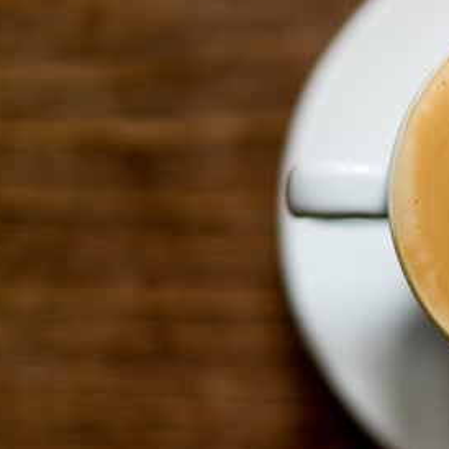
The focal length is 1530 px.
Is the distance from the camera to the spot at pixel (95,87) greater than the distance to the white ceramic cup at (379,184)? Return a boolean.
True
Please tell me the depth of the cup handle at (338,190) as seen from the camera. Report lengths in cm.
Estimated at 33.4 cm.
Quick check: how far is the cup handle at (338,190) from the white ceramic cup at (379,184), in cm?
About 0.9 cm apart.
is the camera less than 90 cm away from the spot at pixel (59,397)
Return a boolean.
True
